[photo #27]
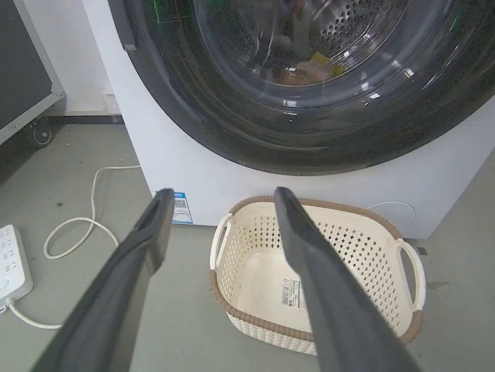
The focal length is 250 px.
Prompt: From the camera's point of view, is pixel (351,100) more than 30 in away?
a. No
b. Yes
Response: a

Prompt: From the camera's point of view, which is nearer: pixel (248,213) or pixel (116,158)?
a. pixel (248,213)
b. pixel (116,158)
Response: a

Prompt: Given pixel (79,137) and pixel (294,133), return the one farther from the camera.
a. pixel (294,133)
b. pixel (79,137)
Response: b

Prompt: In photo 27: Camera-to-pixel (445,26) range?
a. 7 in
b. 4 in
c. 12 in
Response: c

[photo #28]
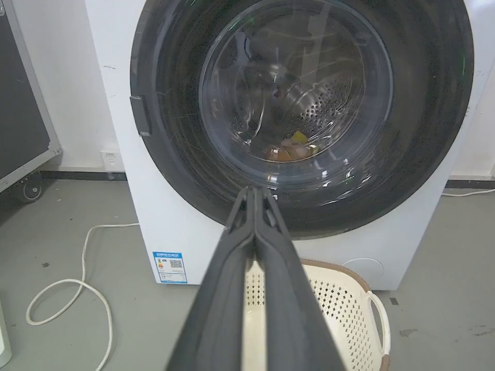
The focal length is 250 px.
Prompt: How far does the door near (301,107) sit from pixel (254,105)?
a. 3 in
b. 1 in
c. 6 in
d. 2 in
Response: a

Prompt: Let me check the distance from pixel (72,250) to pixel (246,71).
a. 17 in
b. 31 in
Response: b

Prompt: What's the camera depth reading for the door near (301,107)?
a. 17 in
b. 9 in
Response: a

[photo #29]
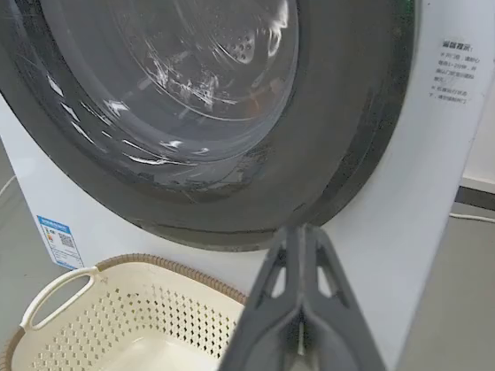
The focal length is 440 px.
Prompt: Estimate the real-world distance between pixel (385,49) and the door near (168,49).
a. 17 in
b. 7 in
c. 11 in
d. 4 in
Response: c

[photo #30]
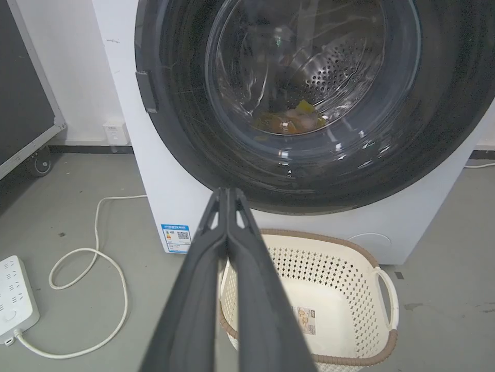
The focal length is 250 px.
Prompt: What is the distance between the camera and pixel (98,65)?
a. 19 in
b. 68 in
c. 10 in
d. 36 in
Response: d

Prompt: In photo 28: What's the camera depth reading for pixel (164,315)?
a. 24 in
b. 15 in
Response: a

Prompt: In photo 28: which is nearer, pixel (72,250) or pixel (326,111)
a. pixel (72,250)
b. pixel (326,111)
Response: b

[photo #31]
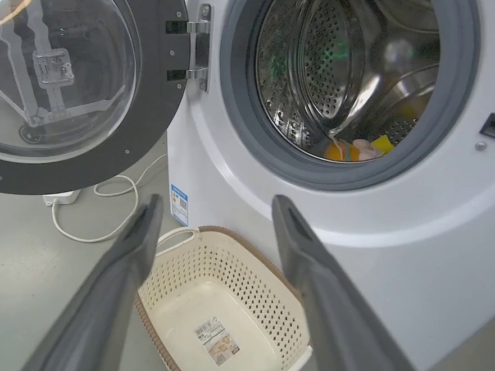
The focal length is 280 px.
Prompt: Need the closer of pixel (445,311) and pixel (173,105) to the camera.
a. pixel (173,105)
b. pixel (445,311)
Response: b

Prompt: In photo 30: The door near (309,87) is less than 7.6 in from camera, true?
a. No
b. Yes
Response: a

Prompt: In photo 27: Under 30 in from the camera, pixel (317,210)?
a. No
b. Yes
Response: b

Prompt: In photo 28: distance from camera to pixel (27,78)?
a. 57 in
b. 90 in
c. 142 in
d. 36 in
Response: d

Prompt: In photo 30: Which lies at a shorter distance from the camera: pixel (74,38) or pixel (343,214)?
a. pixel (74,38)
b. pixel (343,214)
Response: b

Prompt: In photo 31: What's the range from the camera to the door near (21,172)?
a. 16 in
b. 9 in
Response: a

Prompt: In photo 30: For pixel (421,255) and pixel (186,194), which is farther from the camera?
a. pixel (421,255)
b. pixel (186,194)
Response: a

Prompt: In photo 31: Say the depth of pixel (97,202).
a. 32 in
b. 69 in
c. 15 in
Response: a

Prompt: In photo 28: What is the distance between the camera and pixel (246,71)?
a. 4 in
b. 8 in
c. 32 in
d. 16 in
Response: d

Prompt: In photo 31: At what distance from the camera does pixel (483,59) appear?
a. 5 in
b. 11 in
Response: b

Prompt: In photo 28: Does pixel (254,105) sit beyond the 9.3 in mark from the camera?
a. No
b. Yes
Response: b

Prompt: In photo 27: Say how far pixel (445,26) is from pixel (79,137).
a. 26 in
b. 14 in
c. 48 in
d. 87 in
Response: c

